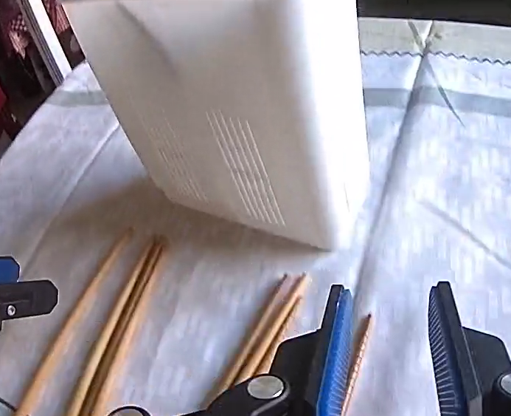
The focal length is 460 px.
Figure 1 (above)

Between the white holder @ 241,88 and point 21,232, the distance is 26 cm.
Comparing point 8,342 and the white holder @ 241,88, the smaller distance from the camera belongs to the white holder @ 241,88.
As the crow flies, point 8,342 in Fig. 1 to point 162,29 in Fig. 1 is 24 cm.
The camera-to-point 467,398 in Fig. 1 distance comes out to 7 cm.
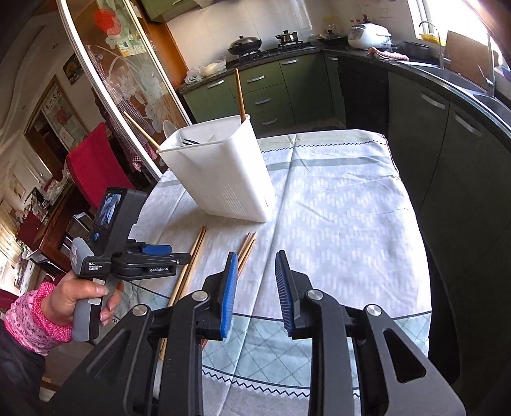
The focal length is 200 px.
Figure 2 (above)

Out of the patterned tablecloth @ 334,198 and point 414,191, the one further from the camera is point 414,191.
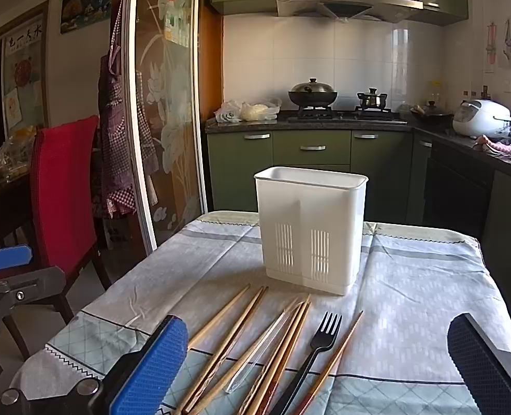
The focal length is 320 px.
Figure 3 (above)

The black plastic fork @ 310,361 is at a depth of 31 cm.
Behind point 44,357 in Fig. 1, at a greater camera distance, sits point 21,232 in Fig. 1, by 8 cm.
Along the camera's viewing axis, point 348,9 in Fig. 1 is 17 cm out.
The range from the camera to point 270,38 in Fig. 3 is 217 cm.
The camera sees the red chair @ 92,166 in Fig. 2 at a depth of 81 cm.
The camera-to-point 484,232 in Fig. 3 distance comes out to 101 cm.
